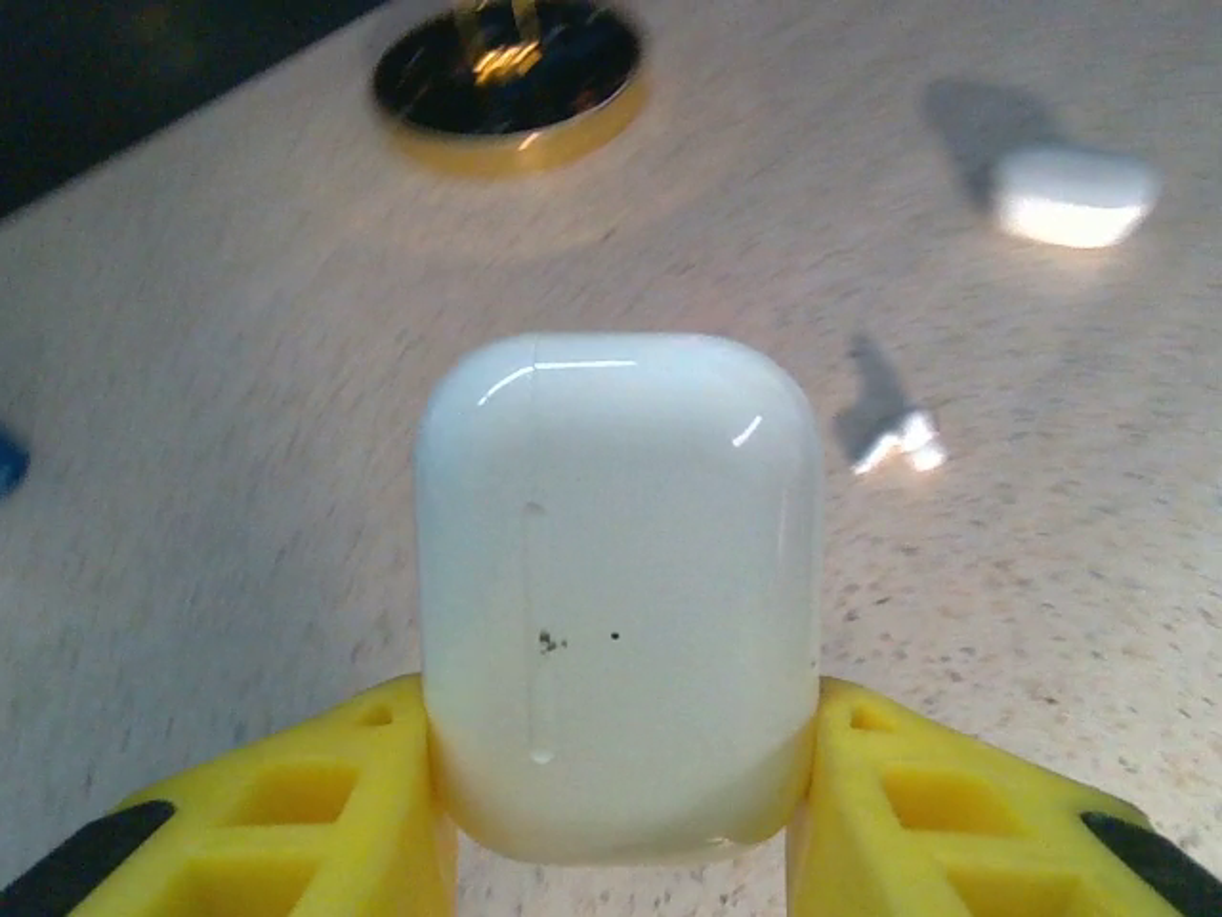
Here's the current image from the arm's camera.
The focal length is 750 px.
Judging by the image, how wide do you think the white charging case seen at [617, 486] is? 4.0 centimeters, roughly.
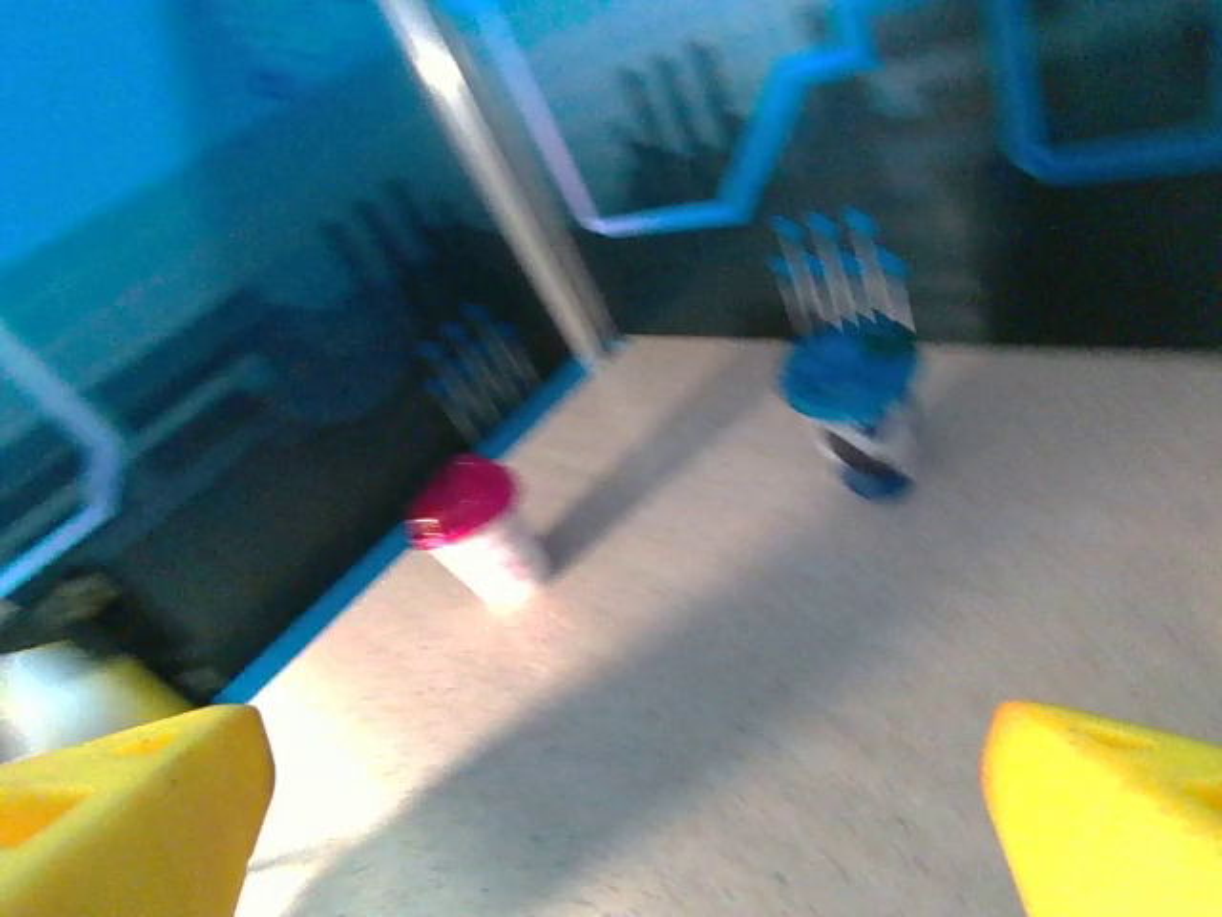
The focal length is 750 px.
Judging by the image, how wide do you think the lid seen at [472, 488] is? 9.2 centimeters, roughly.
